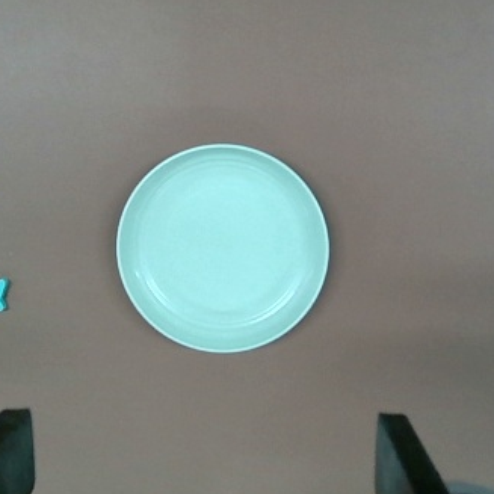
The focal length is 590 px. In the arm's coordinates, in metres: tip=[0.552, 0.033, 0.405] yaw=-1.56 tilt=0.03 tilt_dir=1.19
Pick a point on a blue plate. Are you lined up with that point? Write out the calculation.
Blue plate: pixel (222, 234)
Where the gripper would land: (245, 232)
Offset right in the picture: about -0.023 m
Offset up in the picture: about -0.002 m
Picture right, in the arm's axes = (cos(yaw), sin(yaw)) = (cos(-1.56), sin(-1.56)) = (0.011, -1.000)
Picture up, in the arm's axes = (-sin(yaw), cos(yaw)) = (1.000, 0.011)
Move = offset right * picture right + offset up * picture up = -0.023 * (0.011, -1.000) + (-0.002) * (1.000, 0.011) = (-0.002, 0.023) m
Goal = tip + move = (0.552, 0.033) + (-0.002, 0.023) = (0.550, 0.056) m
Distance to move = sqrt((-0.002)^2 + 0.023^2) = 0.023 m
Lined up (within 0.02 m)? 0.023 >= 0.02, so no
